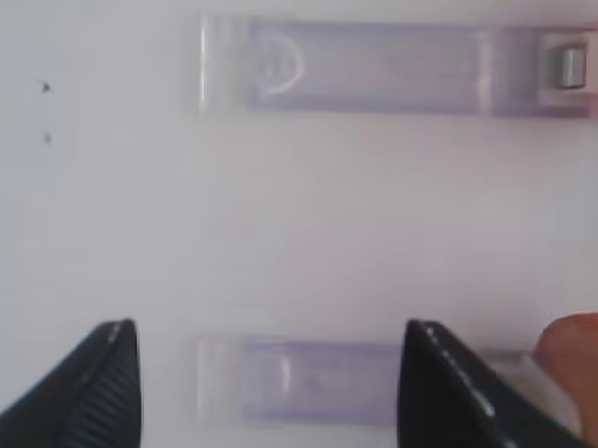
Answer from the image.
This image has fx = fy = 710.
- camera-to-point at (x=409, y=31) distance (centimeters): 27.3
- Euclidean distance the point at (x=192, y=218) to the point at (x=453, y=8) (centimeters): 13.0
- the point at (x=137, y=121) camera range (centimeters): 27.7
